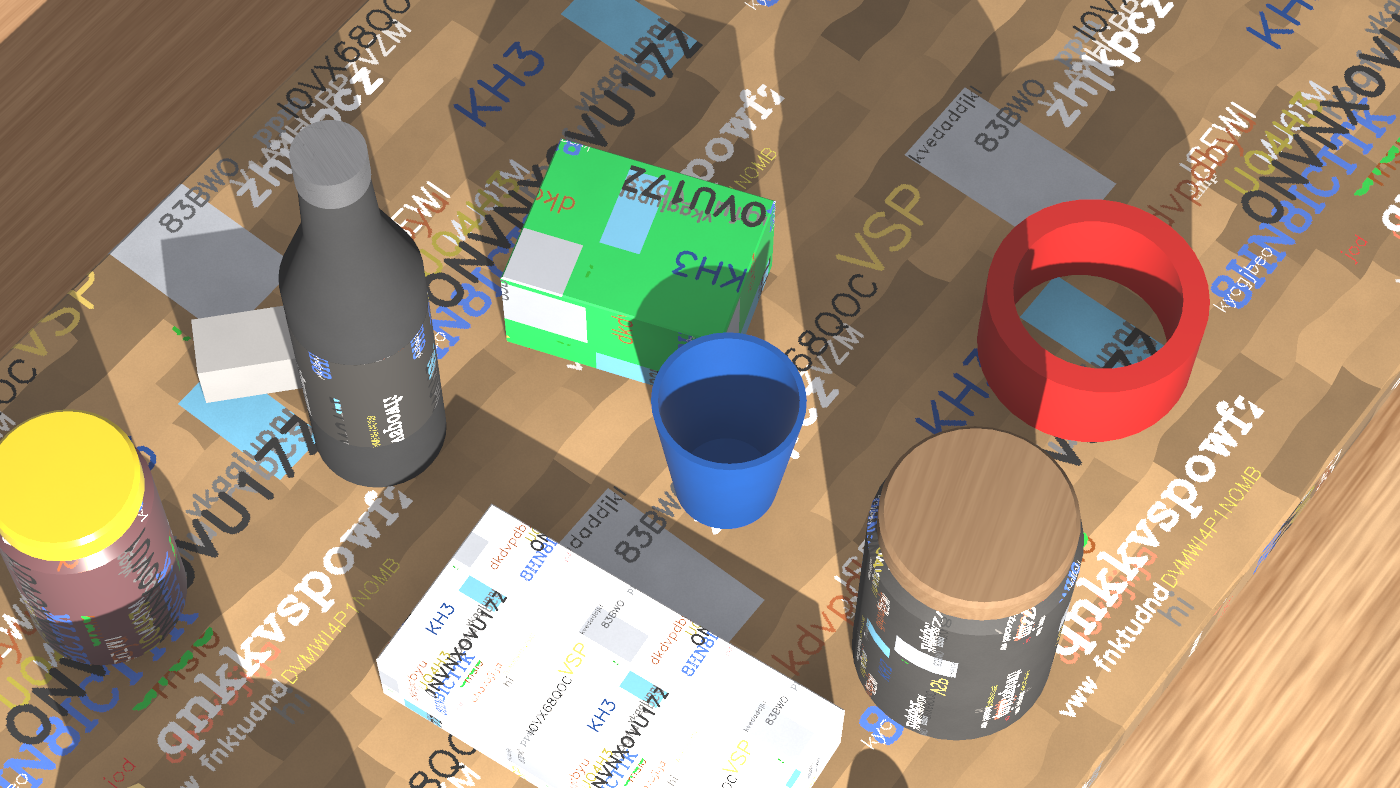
Checking: how far is the block @ 244,354 from my camera right now? Use feet.
=> 4.4
If I drew a straight line from the box @ 633,262 to the block @ 244,354, how long would it be? Use feet.
=> 0.6
What is the Euclidean distance between the bottle @ 359,318 and the spot at pixel 1239,589? Use feet.
=> 1.4
